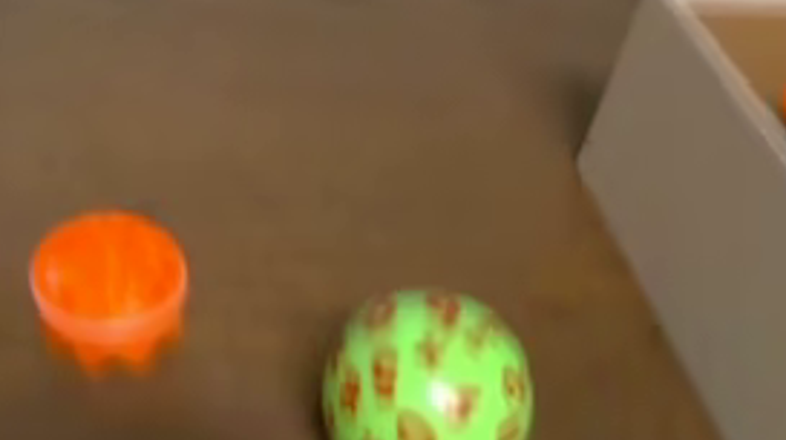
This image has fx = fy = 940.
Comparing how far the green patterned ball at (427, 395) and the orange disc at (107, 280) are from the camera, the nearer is the green patterned ball.
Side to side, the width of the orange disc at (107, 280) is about 0.050 meters.
